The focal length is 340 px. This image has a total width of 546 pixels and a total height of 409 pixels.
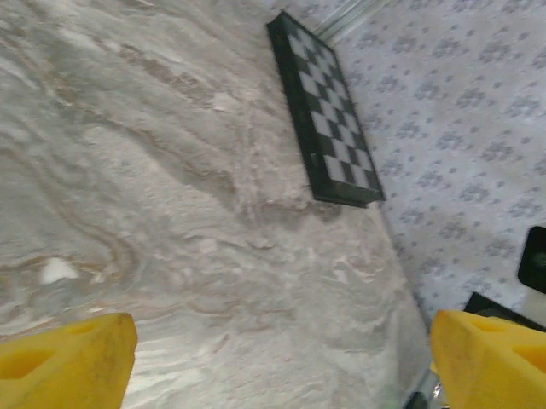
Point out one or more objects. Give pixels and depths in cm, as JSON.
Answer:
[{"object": "wall", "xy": [444, 128], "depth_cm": 67.9}]

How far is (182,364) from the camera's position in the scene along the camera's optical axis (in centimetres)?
27.0

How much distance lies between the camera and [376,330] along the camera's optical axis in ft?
1.663

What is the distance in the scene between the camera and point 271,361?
0.338 metres

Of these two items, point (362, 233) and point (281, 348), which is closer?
point (281, 348)

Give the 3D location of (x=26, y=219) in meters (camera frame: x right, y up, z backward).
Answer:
(-0.172, -0.010, -0.227)

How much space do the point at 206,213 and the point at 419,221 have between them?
20.96 inches

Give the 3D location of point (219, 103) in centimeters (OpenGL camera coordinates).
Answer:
(-7.4, 13.1, -43.1)

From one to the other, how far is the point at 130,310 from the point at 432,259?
24.91 inches

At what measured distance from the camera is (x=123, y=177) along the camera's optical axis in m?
0.293

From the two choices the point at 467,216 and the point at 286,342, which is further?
the point at 467,216

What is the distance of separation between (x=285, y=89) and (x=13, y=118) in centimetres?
40.8

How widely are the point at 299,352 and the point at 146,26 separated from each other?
0.410 m

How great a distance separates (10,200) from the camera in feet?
0.736

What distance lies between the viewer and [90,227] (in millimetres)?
257

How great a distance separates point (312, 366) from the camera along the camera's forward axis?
0.378 m

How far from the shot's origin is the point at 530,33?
1.911ft

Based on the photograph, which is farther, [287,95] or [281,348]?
[287,95]
